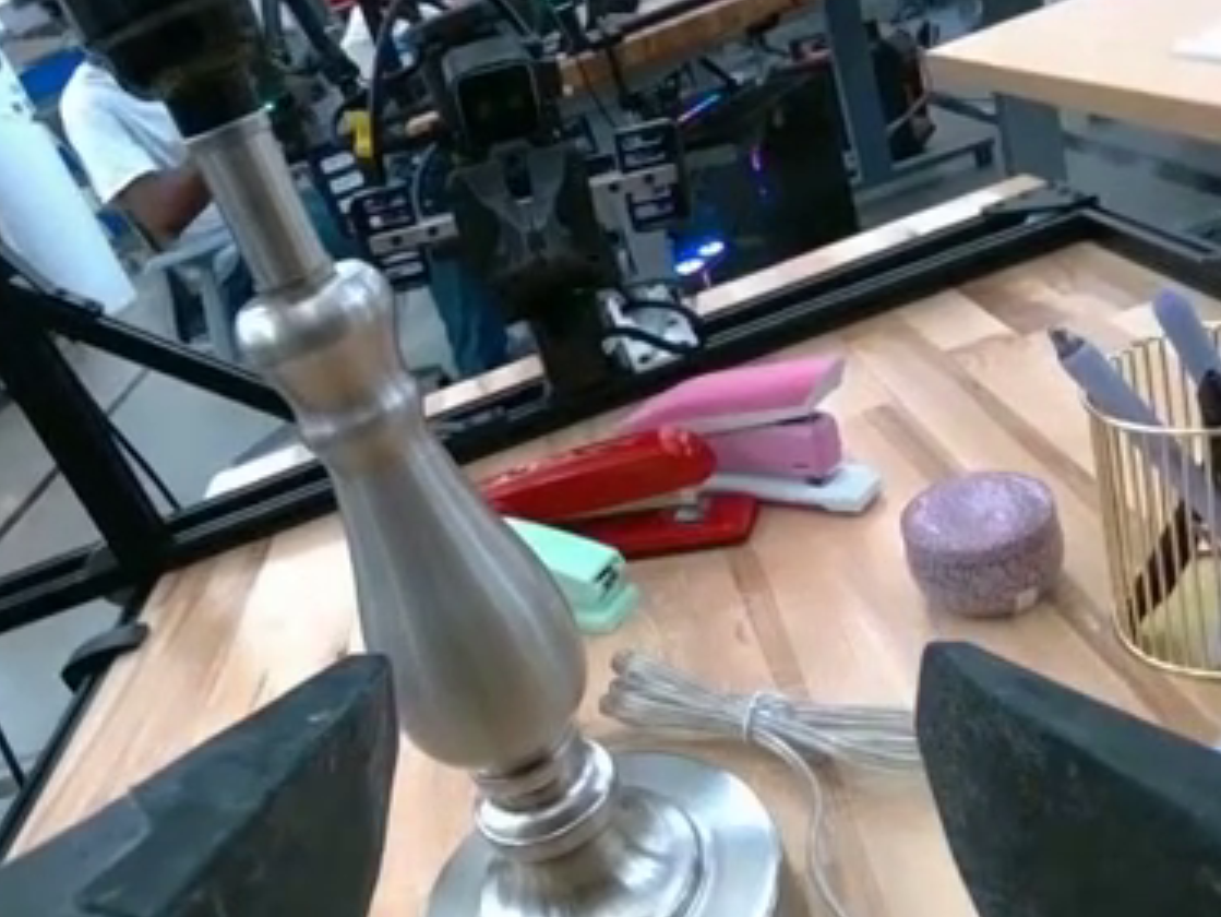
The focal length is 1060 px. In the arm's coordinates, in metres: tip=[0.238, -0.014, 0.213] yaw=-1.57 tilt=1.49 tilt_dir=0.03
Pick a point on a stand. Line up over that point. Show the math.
Stand: at (505, 751)
Where the gripper would land: below the image
Offset right in the image ≈ -0.065 m
Offset up in the image ≈ 0.141 m
Image right, in the arm's axes = (cos(yaw), sin(yaw)) = (cos(-1.57), sin(-1.57)) = (0.001, -1.000)
Image up, in the arm's axes = (-sin(yaw), cos(yaw)) = (1.000, 0.001)
Move = offset right · image right + offset up · image up = -0.065 · (0.001, -1.000) + 0.141 · (1.000, 0.001) = (0.141, 0.065) m
Goal = tip + move = (0.238, -0.014) + (0.141, 0.065) = (0.379, 0.051) m
Length of the move = √(0.141² + 0.065²) = 0.155 m
Lined up to begin with (within 0.02 m)? 0.155 ≥ 0.02, so no
